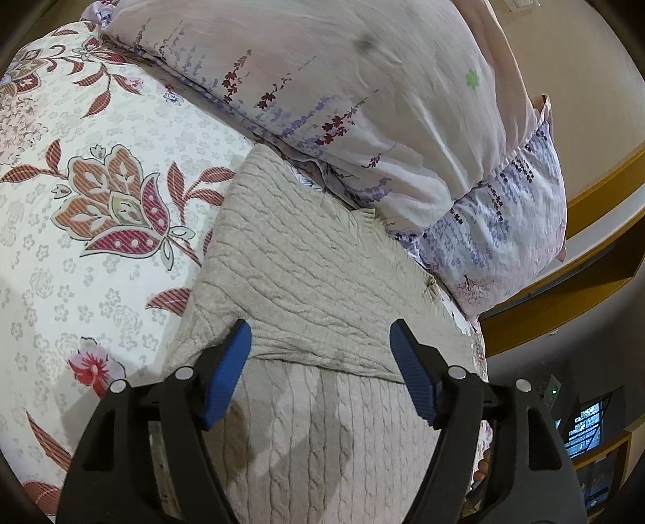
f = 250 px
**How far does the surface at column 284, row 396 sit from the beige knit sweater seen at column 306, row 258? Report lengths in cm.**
Approximately 9.7 cm.

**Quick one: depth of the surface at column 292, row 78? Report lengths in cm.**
16.1 cm or so.

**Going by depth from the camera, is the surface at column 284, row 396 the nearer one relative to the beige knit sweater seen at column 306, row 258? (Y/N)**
Y

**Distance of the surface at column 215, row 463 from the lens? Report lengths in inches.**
I'd say 3.0 in.

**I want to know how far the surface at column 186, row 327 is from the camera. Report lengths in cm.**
Depth: 9.7 cm.

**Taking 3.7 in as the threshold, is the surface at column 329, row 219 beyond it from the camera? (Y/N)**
Y

